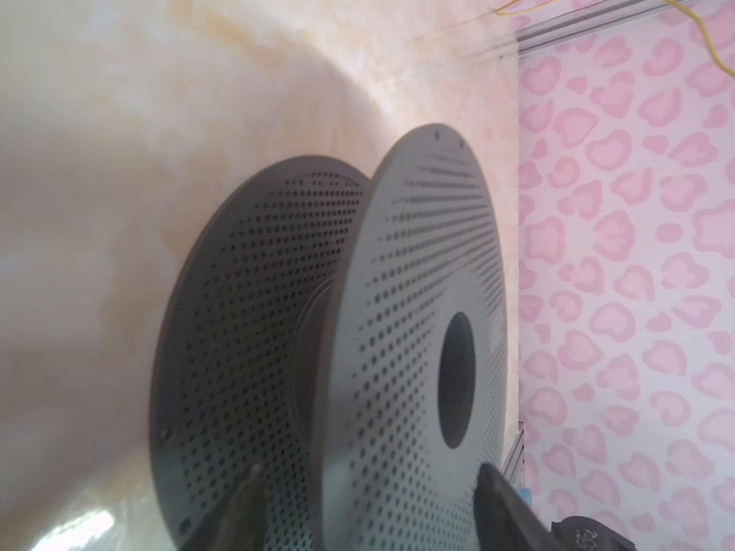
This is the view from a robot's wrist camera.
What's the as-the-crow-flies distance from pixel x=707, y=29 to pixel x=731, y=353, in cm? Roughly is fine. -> Around 51 centimetres, point to point.
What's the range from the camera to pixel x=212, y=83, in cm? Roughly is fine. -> It's roughly 13 centimetres from the lens.
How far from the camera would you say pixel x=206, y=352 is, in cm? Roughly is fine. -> Around 12 centimetres.
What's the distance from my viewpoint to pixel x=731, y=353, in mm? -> Approximately 588 millimetres.
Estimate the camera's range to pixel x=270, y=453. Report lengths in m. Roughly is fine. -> It's about 0.14 metres away.
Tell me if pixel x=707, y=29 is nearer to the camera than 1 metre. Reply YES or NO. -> YES
